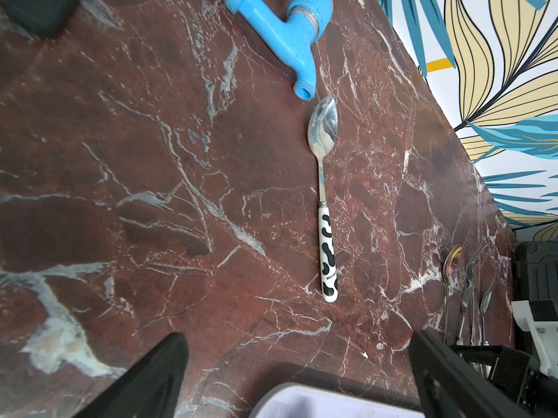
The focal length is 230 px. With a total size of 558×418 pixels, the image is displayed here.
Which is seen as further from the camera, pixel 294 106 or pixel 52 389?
pixel 294 106

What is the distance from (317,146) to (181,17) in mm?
139

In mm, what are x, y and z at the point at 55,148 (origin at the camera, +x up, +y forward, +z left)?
(30, 135, 118)

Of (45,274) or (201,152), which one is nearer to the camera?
(45,274)

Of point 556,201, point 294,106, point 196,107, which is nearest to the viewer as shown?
point 196,107

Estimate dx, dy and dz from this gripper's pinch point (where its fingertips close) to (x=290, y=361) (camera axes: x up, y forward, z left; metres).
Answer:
(-0.071, 0.103, -0.002)

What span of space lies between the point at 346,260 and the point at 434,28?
0.371 m

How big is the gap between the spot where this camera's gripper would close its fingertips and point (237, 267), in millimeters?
94

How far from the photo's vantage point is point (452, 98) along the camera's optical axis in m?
0.417

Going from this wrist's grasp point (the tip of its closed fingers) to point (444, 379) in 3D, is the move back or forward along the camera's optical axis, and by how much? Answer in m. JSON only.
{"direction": "back", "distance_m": 0.025}

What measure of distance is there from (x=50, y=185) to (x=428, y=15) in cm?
47.7

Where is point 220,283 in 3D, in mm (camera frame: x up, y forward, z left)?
(-50, 174, 41)

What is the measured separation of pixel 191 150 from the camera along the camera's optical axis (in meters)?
0.171

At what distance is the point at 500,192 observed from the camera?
550 millimetres

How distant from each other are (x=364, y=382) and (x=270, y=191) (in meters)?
0.215

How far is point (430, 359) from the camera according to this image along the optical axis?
77 mm

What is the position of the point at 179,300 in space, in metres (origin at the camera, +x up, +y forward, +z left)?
(-0.056, 0.159, 0.064)

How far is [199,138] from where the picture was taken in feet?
0.573

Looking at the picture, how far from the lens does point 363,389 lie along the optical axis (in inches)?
9.50

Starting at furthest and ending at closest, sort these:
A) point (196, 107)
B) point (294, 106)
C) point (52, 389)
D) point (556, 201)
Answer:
point (556, 201) > point (294, 106) > point (196, 107) > point (52, 389)

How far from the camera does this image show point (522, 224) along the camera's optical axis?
61.1cm

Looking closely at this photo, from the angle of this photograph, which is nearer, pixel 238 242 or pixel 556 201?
pixel 238 242

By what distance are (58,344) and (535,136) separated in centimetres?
69.3

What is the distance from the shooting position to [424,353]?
0.264ft

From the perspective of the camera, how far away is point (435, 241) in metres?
0.351

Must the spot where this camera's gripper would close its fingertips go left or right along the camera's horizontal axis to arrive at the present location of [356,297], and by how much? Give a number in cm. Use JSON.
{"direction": "right", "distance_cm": 7.6}

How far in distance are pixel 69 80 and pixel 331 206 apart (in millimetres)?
208
